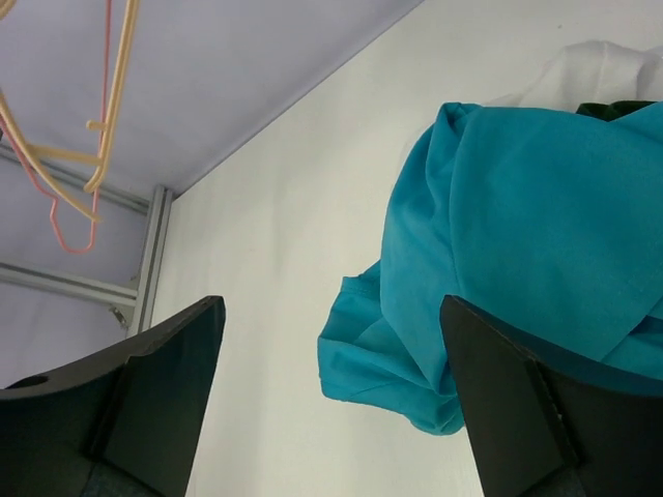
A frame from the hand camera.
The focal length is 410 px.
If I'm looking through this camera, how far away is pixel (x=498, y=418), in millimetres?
100 millimetres
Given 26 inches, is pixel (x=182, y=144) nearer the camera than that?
No
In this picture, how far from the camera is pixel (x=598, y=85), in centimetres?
24.9 centimetres
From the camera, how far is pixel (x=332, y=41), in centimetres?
71.7 centimetres
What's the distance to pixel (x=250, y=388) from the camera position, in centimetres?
59.2 centimetres
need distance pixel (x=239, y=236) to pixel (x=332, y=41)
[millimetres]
388 millimetres
